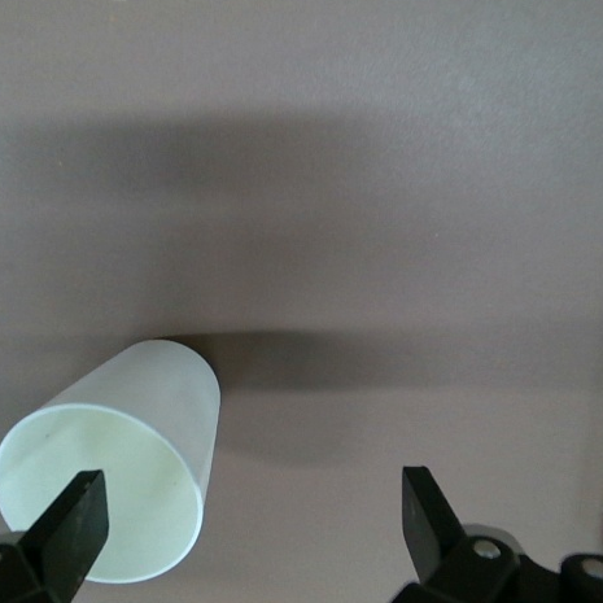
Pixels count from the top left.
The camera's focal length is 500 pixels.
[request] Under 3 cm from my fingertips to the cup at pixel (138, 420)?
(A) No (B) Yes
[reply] A
